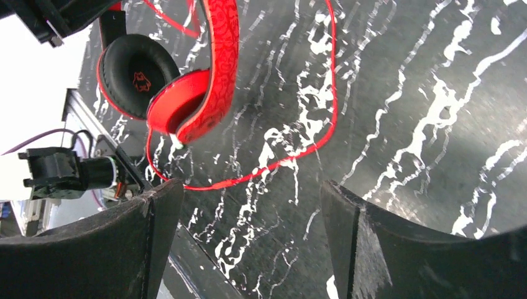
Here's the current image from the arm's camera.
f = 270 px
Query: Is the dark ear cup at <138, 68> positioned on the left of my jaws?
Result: Yes.
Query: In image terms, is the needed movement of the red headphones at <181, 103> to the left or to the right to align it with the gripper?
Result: Right.
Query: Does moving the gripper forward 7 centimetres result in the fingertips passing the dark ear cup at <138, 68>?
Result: No.
